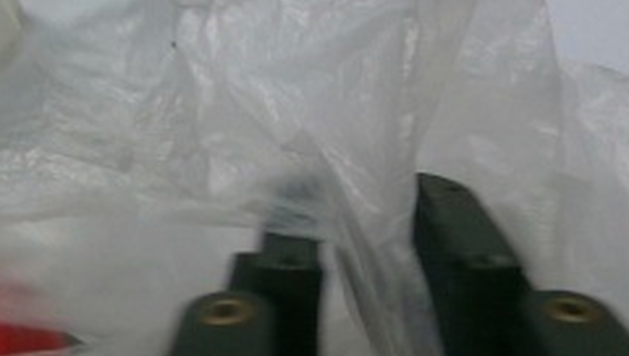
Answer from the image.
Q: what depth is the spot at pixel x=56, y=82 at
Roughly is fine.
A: 224 mm
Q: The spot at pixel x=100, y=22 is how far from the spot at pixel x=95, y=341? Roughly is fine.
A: 148 mm
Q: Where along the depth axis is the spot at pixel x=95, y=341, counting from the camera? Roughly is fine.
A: 139 mm
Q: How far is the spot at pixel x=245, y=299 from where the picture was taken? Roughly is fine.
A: 76 mm
